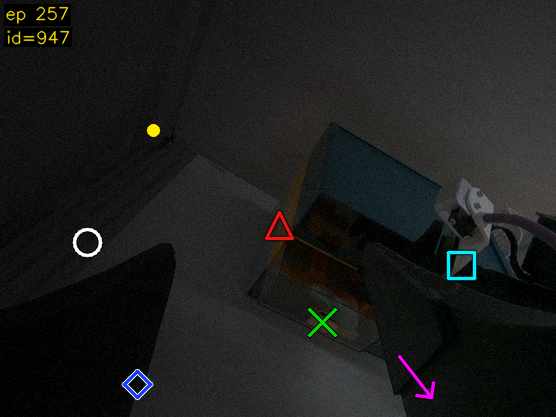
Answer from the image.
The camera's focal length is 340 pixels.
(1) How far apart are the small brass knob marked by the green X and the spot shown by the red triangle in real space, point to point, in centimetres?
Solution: 19.1
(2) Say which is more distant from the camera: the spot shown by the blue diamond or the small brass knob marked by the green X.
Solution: small brass knob marked by the green X
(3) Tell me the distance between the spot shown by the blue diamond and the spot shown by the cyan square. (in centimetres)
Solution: 29.2
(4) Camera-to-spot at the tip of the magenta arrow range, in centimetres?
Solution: 8.4
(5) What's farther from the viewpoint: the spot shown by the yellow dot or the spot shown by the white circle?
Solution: spot shown by the yellow dot
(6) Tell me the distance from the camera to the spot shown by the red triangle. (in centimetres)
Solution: 55.8
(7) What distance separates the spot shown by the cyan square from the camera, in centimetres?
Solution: 30.9
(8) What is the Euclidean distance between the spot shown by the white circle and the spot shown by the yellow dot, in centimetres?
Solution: 39.3
